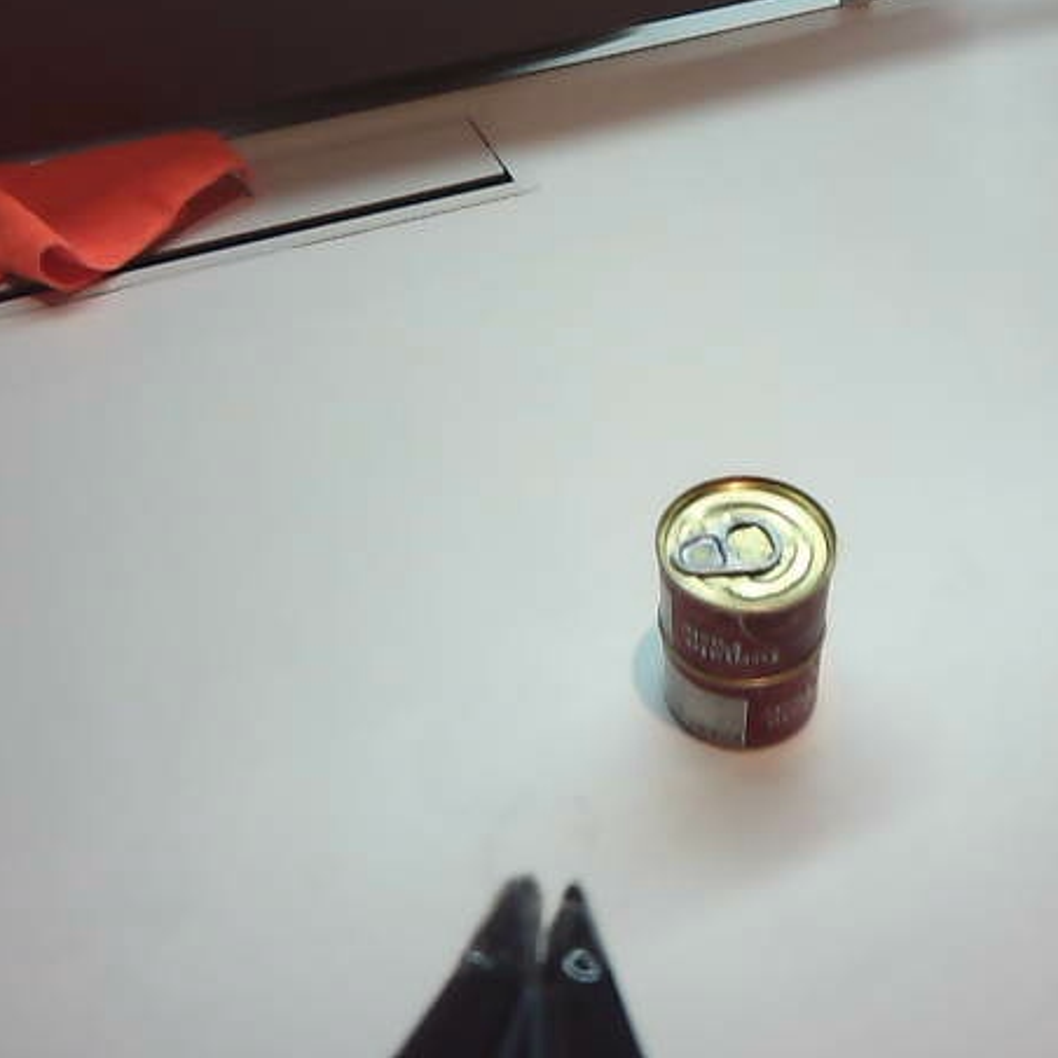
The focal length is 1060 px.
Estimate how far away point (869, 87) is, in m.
0.707
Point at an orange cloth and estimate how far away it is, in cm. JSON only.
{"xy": [64, 221], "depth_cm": 59.1}
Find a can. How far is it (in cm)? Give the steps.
Position in the image: (747, 544)
Endpoints: (745, 478), (745, 745)
Span in the image = 745 − 478 = 267 px
True span ≈ 8.6 cm
Depth = focal length × true span ÷ span in the image = 1060 × 8.6 ÷ 267 = 34.1 cm
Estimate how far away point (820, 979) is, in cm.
29.5
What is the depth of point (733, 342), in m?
0.512
